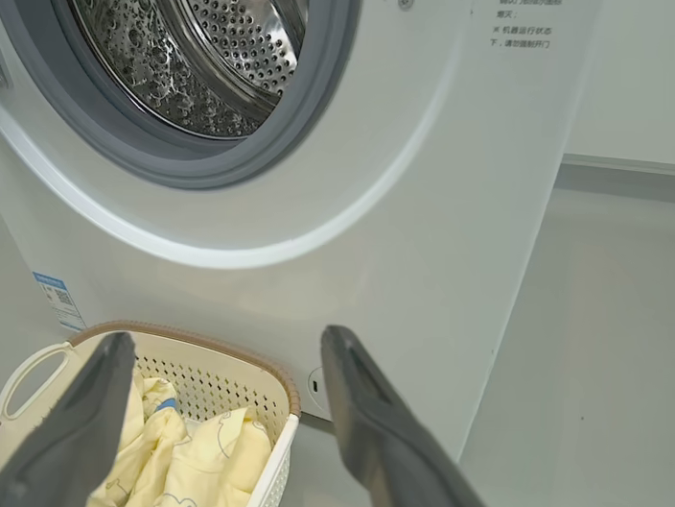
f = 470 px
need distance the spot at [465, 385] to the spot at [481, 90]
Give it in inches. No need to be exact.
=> 9 inches.
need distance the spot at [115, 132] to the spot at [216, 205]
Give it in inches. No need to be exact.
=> 5 inches.
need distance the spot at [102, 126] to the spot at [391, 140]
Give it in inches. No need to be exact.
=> 10 inches.
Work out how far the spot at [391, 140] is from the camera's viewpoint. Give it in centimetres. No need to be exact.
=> 33 centimetres.
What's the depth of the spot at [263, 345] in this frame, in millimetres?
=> 484 millimetres.
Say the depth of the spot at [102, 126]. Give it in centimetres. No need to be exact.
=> 41 centimetres.
